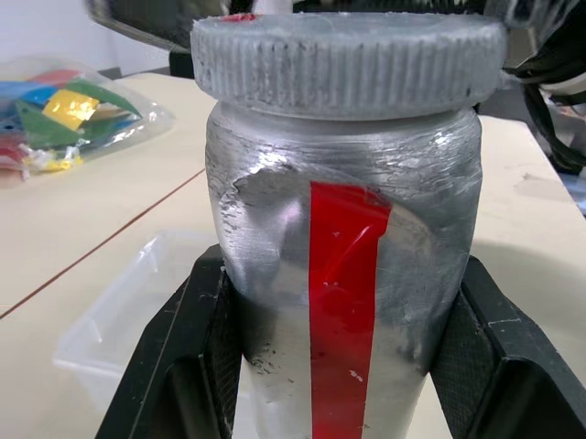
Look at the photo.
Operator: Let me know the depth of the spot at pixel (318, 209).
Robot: 0.056 m
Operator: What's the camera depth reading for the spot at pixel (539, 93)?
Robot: 0.227 m
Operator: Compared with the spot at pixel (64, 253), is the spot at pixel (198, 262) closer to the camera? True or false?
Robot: true
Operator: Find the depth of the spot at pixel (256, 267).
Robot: 0.064 m
